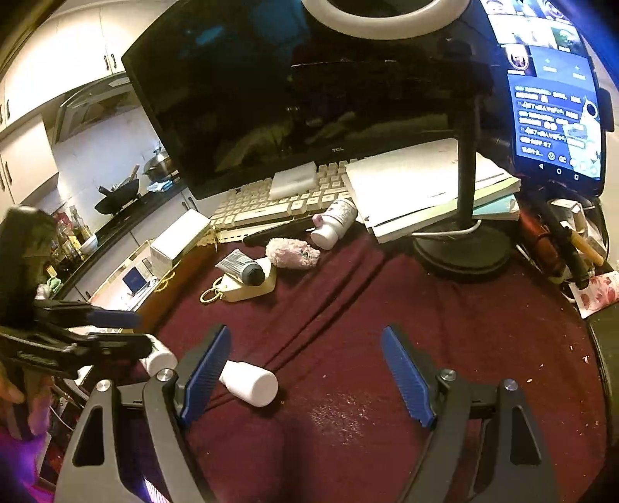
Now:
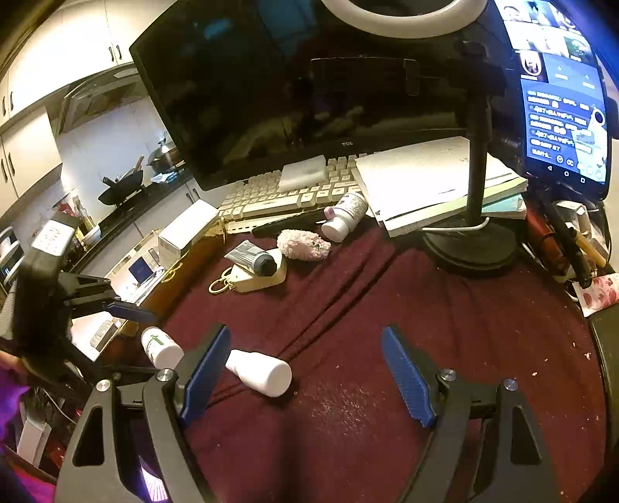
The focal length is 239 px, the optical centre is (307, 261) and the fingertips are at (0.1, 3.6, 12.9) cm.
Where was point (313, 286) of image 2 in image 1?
[302, 294]
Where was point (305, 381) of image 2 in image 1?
[292, 391]
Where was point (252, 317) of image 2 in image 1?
[241, 327]
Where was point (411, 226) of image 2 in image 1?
[401, 232]
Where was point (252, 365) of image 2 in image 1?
[240, 375]
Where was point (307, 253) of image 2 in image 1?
[296, 261]
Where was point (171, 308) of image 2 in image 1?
[163, 318]
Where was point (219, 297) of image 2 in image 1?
[210, 307]
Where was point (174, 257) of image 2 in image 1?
[166, 267]
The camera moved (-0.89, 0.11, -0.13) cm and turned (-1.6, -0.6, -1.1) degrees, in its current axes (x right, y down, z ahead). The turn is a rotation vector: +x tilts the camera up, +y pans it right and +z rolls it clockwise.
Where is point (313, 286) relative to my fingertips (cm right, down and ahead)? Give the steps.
Match in image 1: (302, 294)
Lens distortion: small
With the camera's turn undone = (302, 294) rotated by (1.6, 0.6, 1.1) degrees = (304, 287)
Shift in x = 304 - 313 = -9 px, too small to triangulate
Estimated depth ≈ 23.1 cm
Right of the camera = (x - centre x) * depth / focal length = (313 - 307) * 23.1 / 239 = 0.6 cm
Down from the camera = (y - centre y) * depth / focal length = (286 - 261) * 23.1 / 239 = 2.4 cm
From the fingertips = (right, down, depth) - fingertips = (0.6, 2.4, 23.1) - (0.1, 3.6, 12.9) = (0.5, -1.2, 10.2) cm
Between the fingers? no
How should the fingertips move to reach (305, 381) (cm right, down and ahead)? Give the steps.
Match in image 1: (292, 391)
Lens distortion: too large to triangulate
Estimated depth ≈ 15.5 cm
Right of the camera ≈ -0.1 cm
Down from the camera ≈ 8.5 cm
From the fingertips = (right, down, depth) - fingertips = (-0.1, 8.5, 15.5) - (0.1, 3.6, 12.9) = (-0.2, 4.9, 2.6) cm
Between the fingers? no
